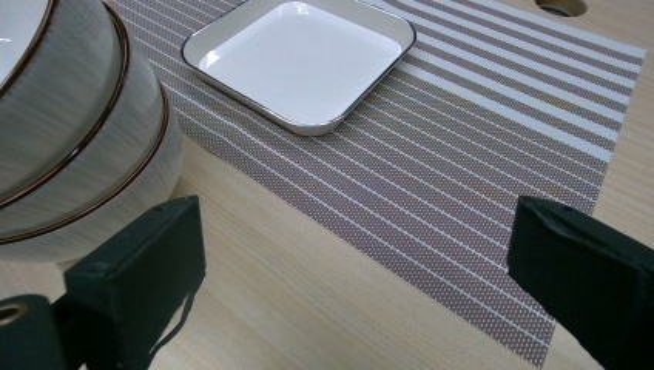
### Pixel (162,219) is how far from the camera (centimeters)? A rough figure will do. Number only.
7

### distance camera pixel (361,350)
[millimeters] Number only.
165

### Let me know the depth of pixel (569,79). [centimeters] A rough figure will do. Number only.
27

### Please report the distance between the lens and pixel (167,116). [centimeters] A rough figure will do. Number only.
16

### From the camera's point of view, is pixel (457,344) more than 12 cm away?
yes

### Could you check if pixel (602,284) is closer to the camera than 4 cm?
no

